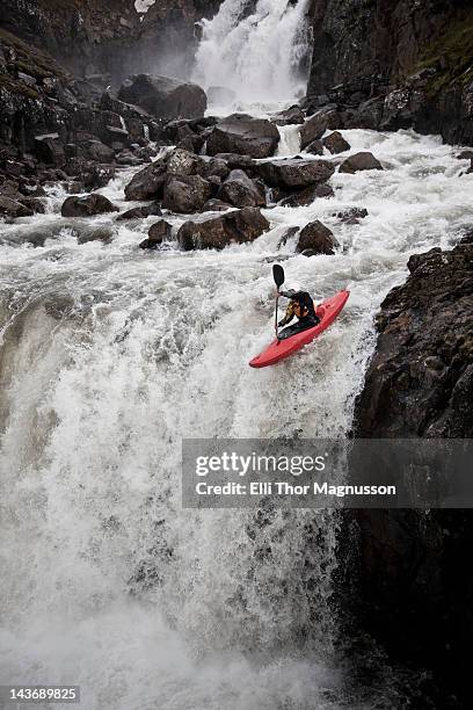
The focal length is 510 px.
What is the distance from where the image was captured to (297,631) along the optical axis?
619 cm

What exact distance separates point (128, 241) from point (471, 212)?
326 inches

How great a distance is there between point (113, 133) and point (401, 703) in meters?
27.3

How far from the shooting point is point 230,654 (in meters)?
6.15

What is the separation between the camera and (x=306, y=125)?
22328mm

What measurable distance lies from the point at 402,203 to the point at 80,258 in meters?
8.50

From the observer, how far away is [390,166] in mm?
17297

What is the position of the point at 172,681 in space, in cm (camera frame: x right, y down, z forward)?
(-75, 382, 592)

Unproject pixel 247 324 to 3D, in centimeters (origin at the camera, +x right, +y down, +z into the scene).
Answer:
(18, -51, 832)

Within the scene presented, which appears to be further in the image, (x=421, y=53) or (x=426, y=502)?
(x=421, y=53)

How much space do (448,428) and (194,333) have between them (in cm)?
436

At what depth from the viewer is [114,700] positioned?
578cm

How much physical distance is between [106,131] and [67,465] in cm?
2383

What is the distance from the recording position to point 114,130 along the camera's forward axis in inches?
1046

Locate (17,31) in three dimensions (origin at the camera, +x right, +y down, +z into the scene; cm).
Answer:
(-1807, -2670, 4184)

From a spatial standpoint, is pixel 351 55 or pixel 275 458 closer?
pixel 275 458

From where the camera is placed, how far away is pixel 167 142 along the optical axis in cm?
2655

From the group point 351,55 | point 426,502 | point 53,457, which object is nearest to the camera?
point 426,502

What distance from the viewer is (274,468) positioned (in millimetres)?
6641

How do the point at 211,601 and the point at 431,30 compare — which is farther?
the point at 431,30

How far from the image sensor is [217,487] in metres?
6.94

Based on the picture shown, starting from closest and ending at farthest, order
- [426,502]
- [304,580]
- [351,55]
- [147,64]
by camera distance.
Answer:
[426,502] < [304,580] < [351,55] < [147,64]

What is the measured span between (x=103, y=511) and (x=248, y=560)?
2.24 metres
